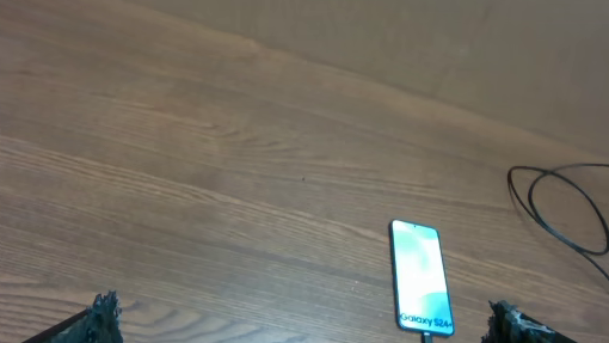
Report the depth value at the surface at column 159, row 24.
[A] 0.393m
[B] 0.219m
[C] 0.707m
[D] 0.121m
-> [C] 0.707m
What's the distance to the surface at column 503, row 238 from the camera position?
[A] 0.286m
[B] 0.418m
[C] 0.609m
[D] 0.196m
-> [C] 0.609m
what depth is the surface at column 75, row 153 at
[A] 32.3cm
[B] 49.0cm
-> [B] 49.0cm
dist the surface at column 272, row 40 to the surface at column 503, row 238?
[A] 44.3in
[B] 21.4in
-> [B] 21.4in
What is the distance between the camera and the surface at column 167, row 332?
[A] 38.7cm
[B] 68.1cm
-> [A] 38.7cm
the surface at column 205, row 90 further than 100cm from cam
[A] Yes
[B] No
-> [B] No
